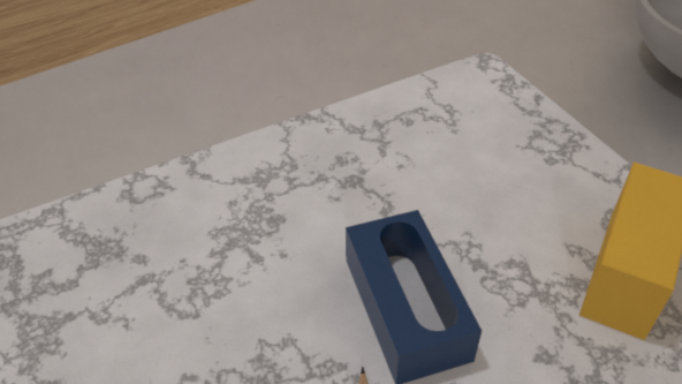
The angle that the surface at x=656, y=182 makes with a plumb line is 90 degrees.
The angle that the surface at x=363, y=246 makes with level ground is 0 degrees.
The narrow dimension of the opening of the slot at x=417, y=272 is 21 millimeters.
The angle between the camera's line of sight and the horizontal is 46 degrees.
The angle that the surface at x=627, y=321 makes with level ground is 90 degrees.
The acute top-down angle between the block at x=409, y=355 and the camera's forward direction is 16 degrees.
